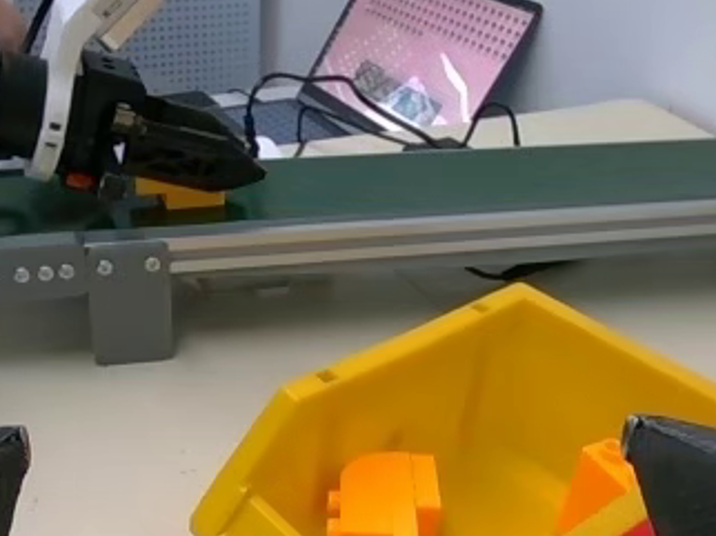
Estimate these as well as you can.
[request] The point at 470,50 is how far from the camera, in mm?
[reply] 1149 mm
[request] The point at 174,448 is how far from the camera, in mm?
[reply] 386 mm
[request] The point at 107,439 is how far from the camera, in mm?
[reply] 388 mm
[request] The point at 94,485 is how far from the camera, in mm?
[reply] 358 mm
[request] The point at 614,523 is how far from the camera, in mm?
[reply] 263 mm
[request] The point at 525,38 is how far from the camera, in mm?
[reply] 1076 mm
